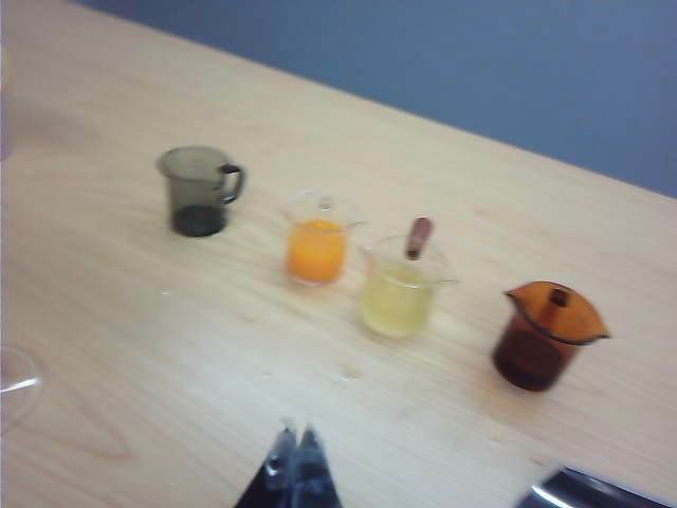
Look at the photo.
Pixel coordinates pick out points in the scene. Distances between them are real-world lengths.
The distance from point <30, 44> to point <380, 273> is 0.69 m.
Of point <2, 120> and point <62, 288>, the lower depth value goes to point <62, 288>.
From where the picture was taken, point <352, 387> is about 0.33 m away.
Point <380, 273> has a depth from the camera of 0.36 m.
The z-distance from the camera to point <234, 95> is 0.68 m.
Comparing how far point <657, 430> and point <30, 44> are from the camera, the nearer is point <657, 430>.
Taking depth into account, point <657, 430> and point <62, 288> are 0.45 m apart.
